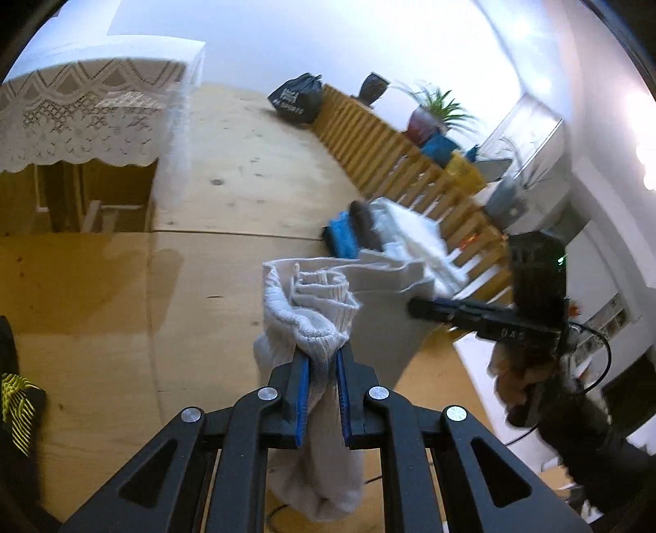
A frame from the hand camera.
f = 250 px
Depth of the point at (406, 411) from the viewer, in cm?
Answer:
6.7
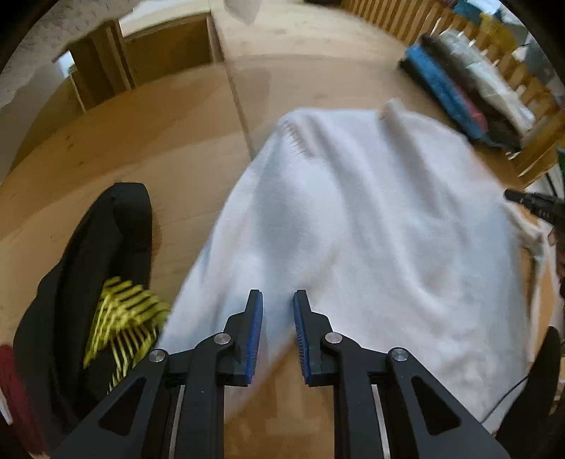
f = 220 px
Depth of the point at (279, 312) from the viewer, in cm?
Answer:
12.7
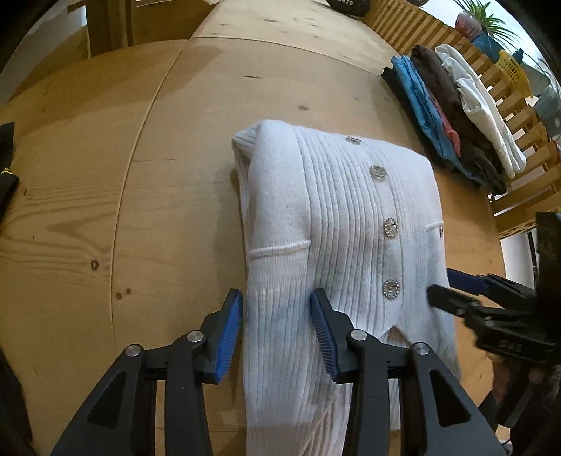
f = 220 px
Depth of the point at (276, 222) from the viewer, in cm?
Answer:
11.2
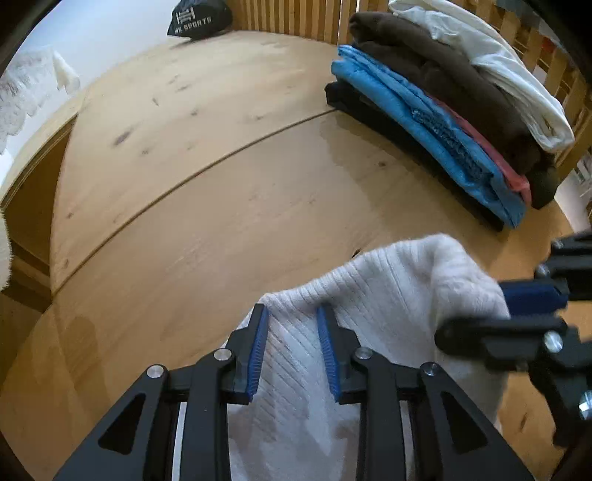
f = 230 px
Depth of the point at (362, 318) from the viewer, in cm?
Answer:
11.9
